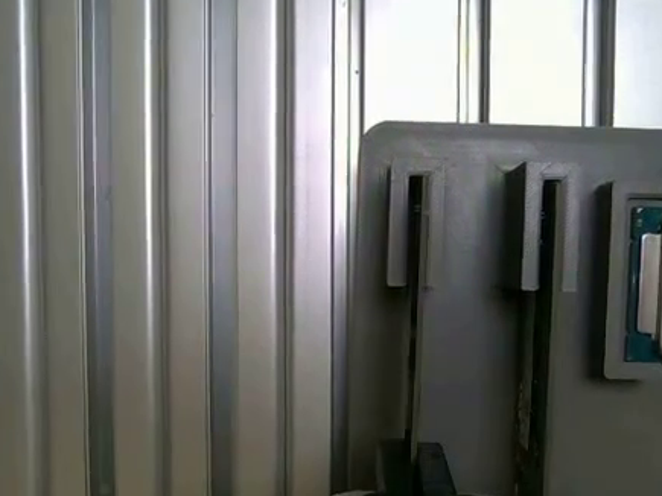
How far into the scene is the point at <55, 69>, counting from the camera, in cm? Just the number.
19.8

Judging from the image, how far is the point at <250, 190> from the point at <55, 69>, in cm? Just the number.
7.4

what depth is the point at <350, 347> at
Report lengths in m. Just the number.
0.188

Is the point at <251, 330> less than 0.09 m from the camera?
No

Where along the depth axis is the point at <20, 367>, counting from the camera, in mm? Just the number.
195

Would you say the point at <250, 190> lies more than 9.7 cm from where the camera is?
Yes

